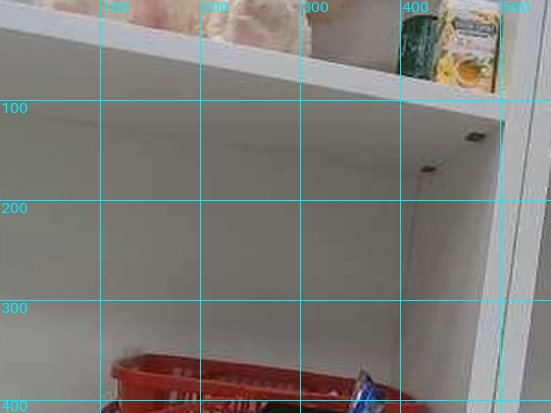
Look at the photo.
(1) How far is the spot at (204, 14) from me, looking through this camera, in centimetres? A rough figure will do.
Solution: About 59cm.
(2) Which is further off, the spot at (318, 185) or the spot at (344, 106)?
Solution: The spot at (318, 185).
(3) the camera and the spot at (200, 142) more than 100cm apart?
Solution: No.
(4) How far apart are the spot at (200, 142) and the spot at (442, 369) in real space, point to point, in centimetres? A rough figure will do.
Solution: About 33cm.
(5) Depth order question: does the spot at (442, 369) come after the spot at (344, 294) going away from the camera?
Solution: No.
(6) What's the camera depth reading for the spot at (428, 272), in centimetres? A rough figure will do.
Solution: About 64cm.
